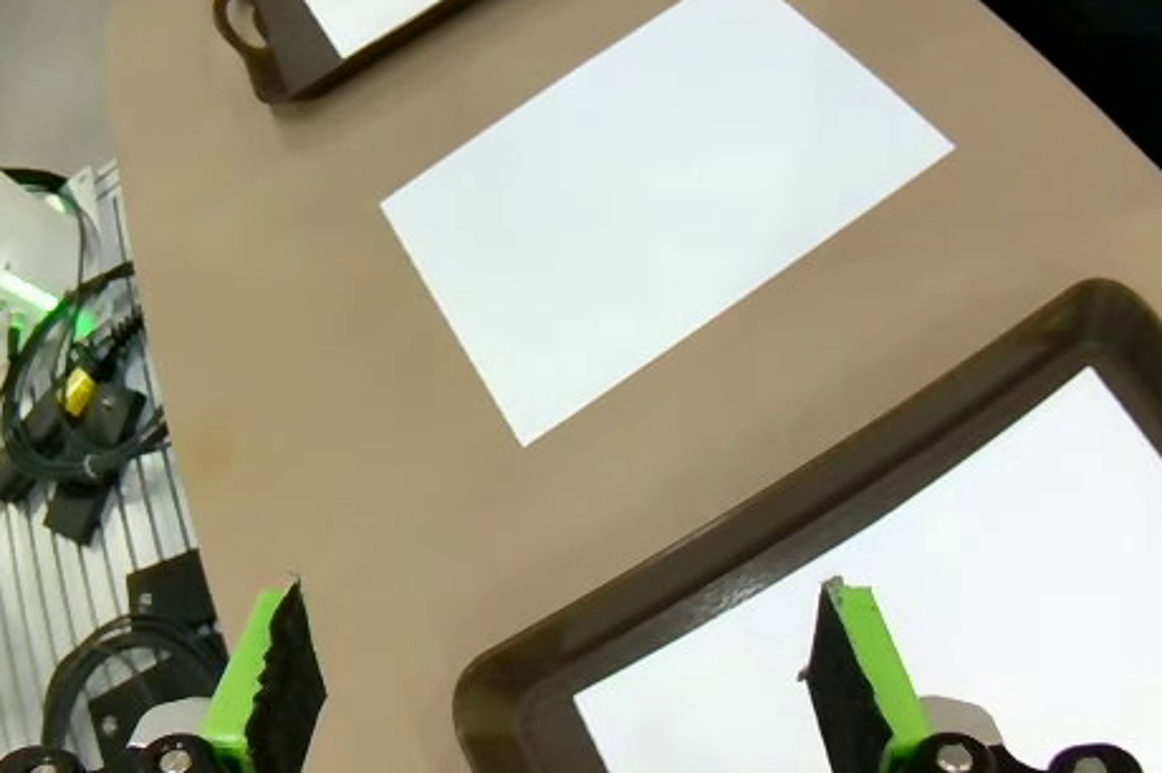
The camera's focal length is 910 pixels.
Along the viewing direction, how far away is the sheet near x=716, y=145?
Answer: The camera is 53 cm from the sheet near x=716, y=145.
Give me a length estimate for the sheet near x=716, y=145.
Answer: It measures roughly 29 cm.
